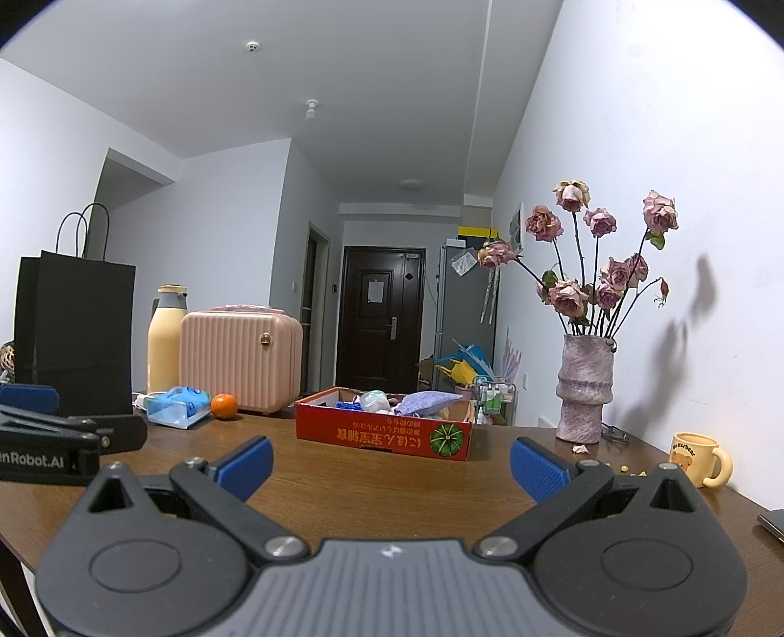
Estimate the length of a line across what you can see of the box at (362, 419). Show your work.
Real size ≈ 33.0 cm
Edges: (295, 413), (471, 431)
Size in pixels = sqrt((471 - 295)^2 + (431 - 413)^2) = 177 px
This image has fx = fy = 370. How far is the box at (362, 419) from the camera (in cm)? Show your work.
Distance = focal length * real size / size in pixels = 370 * 33.0 / 177 = 69.0 cm
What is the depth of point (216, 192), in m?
3.050
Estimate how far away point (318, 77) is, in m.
2.005
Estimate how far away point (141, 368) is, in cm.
323.3
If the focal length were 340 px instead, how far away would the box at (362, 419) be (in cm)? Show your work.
Distance = focal length * real size / size in pixels = 340 * 33.0 / 177 = 63.4 cm
